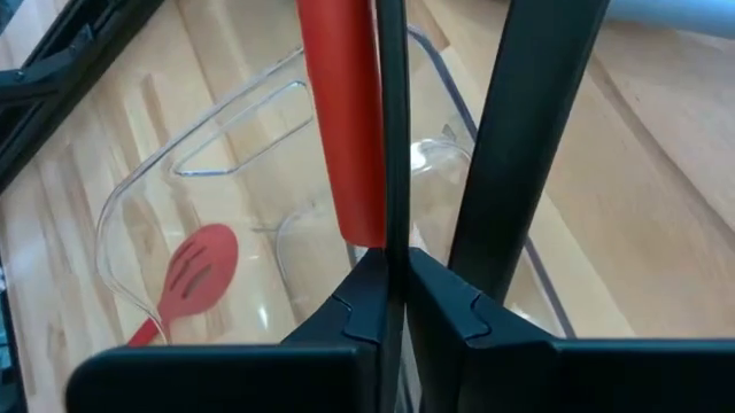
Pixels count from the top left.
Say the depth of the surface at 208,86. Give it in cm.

Depth: 29.3 centimetres.

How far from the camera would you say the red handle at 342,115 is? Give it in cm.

It's about 10.1 centimetres away.

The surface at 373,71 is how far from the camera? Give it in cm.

It's 9.7 centimetres away.

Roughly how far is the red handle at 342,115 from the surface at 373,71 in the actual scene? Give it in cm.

roughly 1.4 centimetres

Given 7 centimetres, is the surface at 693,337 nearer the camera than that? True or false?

false

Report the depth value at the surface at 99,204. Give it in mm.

That's 354 millimetres.

